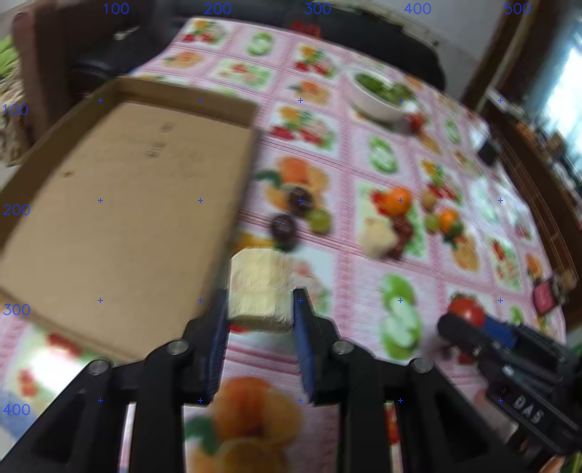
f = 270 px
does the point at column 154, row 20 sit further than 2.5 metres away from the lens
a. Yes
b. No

b

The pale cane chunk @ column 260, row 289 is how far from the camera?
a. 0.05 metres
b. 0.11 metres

b

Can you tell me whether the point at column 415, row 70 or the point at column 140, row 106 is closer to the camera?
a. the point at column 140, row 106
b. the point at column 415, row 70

a

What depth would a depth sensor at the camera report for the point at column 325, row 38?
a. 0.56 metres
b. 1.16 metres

b

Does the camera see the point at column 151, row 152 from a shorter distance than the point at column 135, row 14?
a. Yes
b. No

a

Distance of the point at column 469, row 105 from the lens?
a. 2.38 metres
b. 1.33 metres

b

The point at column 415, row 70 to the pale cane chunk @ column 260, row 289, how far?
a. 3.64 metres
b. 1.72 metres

b

